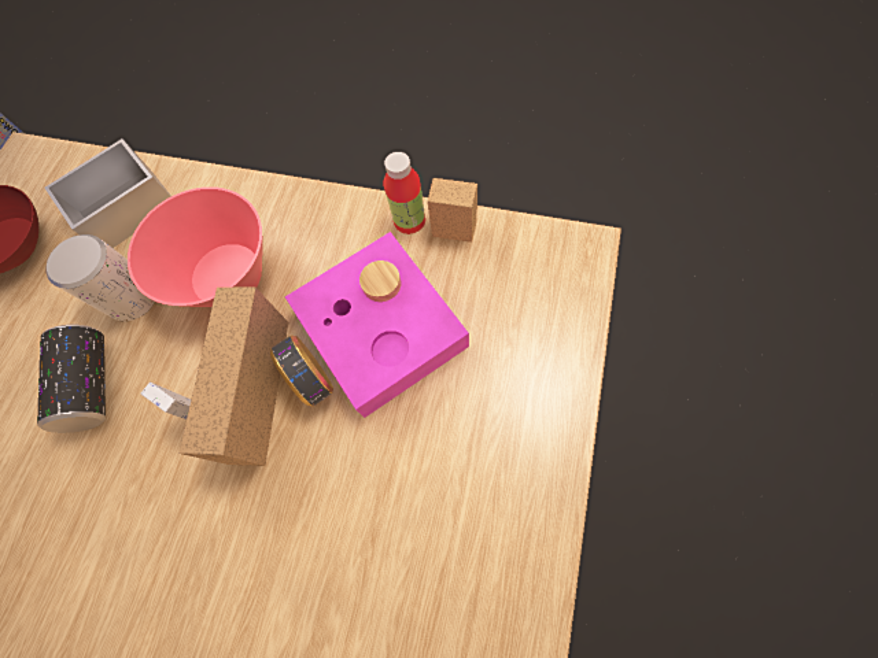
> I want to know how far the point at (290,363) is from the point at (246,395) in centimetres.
5.8 centimetres.
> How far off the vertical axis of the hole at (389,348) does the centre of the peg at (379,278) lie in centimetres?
8.7 centimetres.
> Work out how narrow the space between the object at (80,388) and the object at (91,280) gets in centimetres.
2.3 centimetres.
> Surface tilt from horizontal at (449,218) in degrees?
90 degrees.
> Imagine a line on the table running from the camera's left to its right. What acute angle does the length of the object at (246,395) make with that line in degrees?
88 degrees.
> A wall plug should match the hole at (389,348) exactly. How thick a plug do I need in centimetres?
4.5 centimetres.
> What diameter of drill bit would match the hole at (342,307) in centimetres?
2.3 centimetres.
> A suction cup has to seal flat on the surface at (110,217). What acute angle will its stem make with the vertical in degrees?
90 degrees.
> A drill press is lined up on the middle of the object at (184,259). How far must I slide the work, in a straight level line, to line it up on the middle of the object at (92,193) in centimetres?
21.2 centimetres.
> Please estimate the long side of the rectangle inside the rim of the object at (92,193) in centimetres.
11.6 centimetres.
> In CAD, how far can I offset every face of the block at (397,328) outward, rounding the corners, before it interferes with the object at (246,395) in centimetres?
1.7 centimetres.
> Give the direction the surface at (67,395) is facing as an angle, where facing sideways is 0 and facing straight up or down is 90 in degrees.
60 degrees.
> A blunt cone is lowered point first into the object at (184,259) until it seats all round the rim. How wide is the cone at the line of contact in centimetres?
16.4 centimetres.
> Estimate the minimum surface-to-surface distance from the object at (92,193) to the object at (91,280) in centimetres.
5.9 centimetres.
